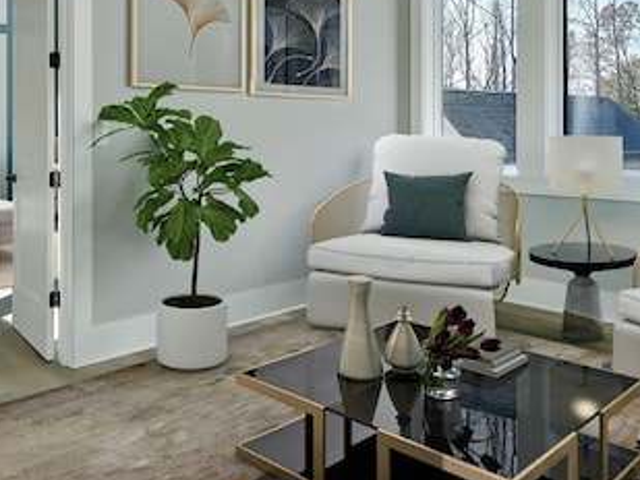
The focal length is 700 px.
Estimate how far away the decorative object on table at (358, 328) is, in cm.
227.9
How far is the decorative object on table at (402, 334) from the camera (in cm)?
230.7
